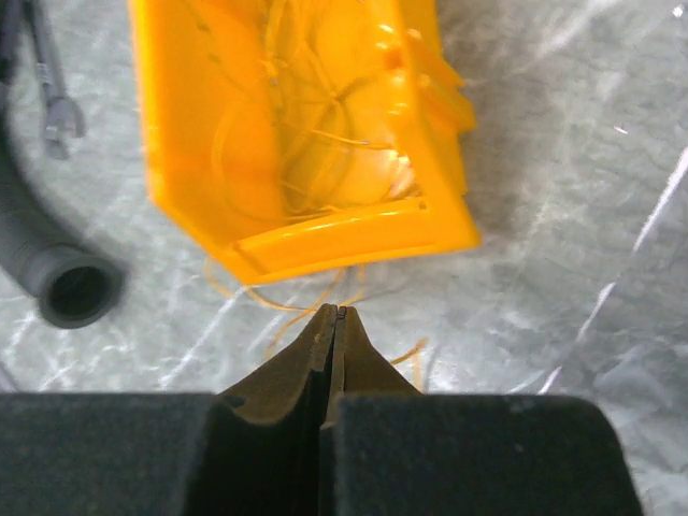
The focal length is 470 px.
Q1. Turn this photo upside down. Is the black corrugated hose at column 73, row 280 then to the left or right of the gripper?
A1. right

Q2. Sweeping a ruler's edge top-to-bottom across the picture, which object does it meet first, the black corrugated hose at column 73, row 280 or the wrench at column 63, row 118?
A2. the wrench

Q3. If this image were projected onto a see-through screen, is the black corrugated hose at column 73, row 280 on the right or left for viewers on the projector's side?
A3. left

